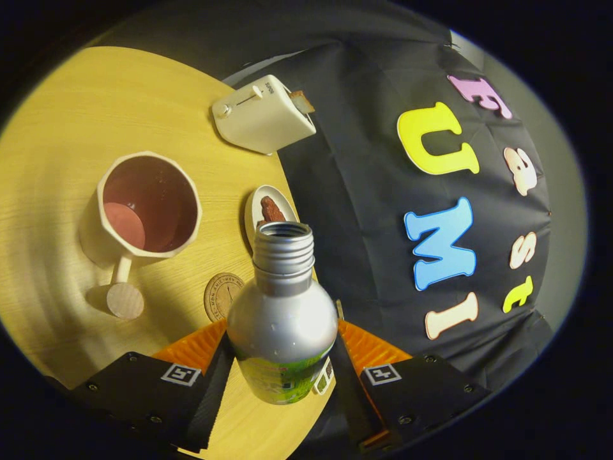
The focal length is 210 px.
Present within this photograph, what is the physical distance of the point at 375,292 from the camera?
0.717 meters

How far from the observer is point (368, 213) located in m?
0.674

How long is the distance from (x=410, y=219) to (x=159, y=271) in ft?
2.282

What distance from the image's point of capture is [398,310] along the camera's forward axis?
710 mm

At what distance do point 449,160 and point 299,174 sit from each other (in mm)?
550

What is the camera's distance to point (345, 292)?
74.3cm

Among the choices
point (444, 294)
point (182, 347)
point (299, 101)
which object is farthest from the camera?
point (444, 294)

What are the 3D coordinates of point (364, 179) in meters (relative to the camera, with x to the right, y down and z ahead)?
(0.194, -0.189, 0.654)

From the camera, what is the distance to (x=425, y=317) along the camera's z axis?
68.5 centimetres

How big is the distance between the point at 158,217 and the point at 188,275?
0.326 ft

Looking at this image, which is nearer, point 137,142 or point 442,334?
point 137,142

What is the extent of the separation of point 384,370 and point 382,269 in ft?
2.225

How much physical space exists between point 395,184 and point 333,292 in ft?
1.620

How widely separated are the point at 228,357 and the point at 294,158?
0.698 meters

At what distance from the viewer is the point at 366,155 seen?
2.085 feet

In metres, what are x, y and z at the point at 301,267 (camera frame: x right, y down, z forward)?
(-0.002, 0.018, 0.086)

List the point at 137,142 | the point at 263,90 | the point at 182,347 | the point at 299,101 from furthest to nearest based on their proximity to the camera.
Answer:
the point at 299,101 > the point at 263,90 > the point at 137,142 > the point at 182,347

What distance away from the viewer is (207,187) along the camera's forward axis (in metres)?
0.317

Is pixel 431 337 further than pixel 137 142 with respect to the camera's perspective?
Yes

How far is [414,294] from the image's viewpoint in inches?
26.99

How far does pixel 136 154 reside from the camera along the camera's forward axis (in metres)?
0.105

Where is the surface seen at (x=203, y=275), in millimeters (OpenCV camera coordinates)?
(-132, 67, 241)

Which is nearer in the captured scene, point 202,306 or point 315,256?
point 202,306
